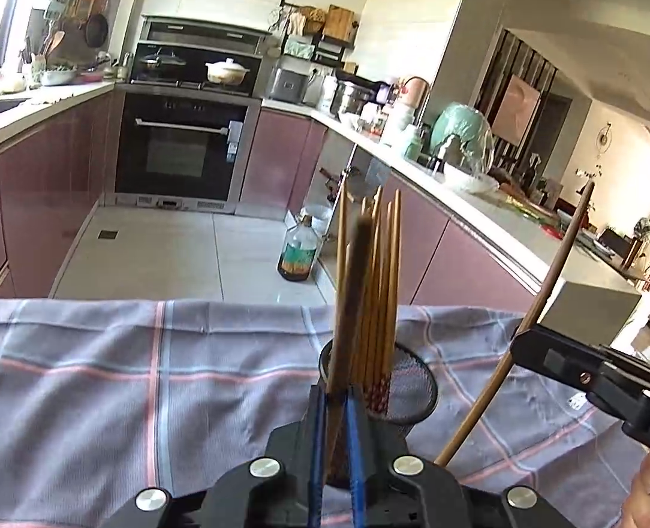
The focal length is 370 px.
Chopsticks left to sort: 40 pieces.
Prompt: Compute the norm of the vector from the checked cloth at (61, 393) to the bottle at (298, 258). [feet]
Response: 5.3 feet

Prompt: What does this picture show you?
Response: It shows a gripper close to a black mesh holder of chopsticks on a checked cloth, with a kitchen in the background.

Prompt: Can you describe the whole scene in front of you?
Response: I'm looking across a surface covered with a grey-purple checked cloth, where a black mesh holder contains several wooden chopsticks. My gripper is at the bottom of the view, and another dark gripper and part of a hand are at the right edge. Behind is a kitchen with purple cabinets, white counters, a built-in oven and a bottle on the tiled floor.

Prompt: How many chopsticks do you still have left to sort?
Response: I have 40 pieces left to sort.

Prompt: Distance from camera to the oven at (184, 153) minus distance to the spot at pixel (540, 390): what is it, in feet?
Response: 5.4 feet

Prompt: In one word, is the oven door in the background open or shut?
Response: Shut

